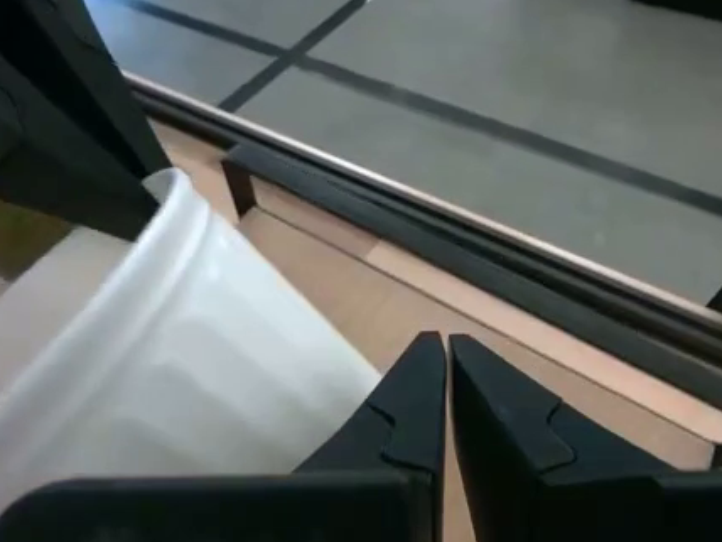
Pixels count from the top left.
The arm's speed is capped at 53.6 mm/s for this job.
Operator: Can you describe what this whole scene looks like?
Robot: A white, rounded container with a thick rim is tilted on the left, with a dark mechanical-looking part by its rim. Behind it is a light tan surface bordered by a dark rail, and beyond that a grey floor crossed by dark lines. Black gripper fingers come up from the bottom of the view.
Operator: How far is the spot at pixel (427, 112) from where the picture was taken?
Robot: Roughly 1.90 m
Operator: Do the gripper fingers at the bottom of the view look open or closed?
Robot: They look almost closed, with only a narrow gap between them.
Operator: Estimate how far from the lens the white mug at (122, 382) is.
Robot: Roughly 0.10 m
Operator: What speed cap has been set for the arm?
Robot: The arm's speed is capped at 53.6 mm/s.
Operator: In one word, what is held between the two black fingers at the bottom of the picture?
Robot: Nothing
